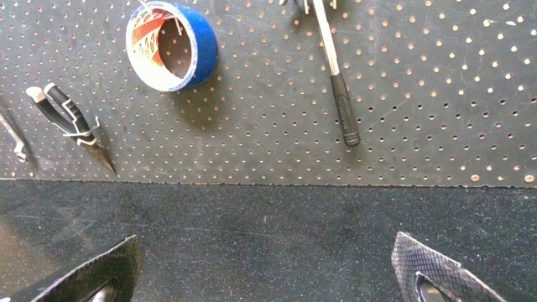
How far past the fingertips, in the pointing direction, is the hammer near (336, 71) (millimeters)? 243 millimeters in the pointing direction.
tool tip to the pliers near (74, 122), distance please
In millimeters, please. Around 414 millimeters to the pliers near (74, 122).
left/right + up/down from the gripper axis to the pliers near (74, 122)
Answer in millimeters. Aligning the claw with the pliers near (74, 122) in gripper coordinates takes 285 millimeters left and 73 millimeters down.
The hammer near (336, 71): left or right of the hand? The answer is right.
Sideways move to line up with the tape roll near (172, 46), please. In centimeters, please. 12.6 centimeters left to line up with the tape roll near (172, 46).
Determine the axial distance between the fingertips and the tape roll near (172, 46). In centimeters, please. 29.5 centimeters forward.
